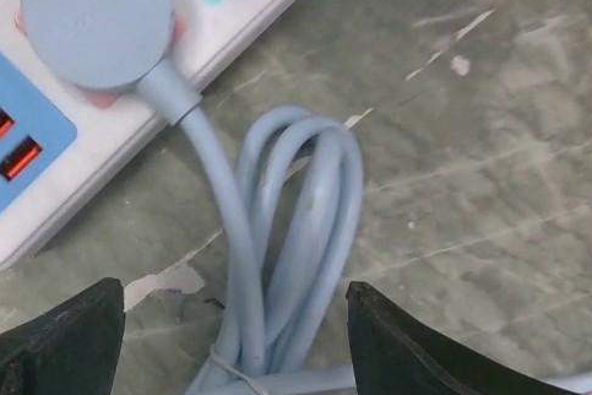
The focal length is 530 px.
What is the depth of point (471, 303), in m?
0.20
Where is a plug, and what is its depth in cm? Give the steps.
Position in the image: (97, 6)
Opposite edges: (37, 53), (174, 16)
Apparent size = √((174 − 37)² + (53 − 16)²) = 142 px
True size ≈ 3.4 cm
Depth = focal length × true size / apparent size = 530 × 3.4 / 142 = 12.7 cm
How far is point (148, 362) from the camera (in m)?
0.19
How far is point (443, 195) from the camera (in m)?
0.20
